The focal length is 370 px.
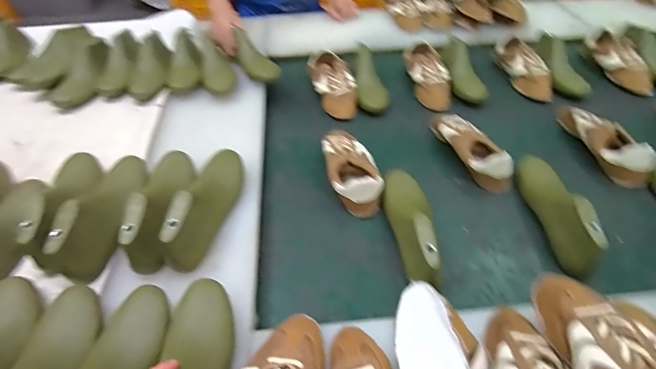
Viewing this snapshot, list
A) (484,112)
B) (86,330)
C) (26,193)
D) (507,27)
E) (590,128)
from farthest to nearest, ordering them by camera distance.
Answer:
(507,27) → (484,112) → (590,128) → (26,193) → (86,330)

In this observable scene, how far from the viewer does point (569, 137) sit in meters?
0.860

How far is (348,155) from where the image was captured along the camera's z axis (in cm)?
72.0

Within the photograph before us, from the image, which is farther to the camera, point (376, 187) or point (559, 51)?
point (559, 51)

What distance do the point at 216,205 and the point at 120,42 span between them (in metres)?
0.631

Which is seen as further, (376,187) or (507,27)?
(507,27)

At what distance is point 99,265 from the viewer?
0.567 metres

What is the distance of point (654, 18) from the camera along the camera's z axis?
4.061 feet

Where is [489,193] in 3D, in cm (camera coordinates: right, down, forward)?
(32.2, 1.9, 73.0)

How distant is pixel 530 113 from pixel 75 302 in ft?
3.328

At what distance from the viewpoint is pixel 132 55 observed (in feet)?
3.103

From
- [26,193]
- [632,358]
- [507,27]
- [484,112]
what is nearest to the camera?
[632,358]

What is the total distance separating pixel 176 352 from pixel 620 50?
49.57 inches

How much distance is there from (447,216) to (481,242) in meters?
0.078

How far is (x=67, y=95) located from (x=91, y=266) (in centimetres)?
57.0

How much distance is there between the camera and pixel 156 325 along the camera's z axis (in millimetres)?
495

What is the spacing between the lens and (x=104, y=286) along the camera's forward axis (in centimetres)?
55.3

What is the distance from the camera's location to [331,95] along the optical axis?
93.7 centimetres

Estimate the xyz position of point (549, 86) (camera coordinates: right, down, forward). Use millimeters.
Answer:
(569, -253, 942)

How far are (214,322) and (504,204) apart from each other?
557 mm

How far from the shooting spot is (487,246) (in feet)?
2.154

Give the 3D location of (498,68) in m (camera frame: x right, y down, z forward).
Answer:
(0.488, -0.332, 1.049)
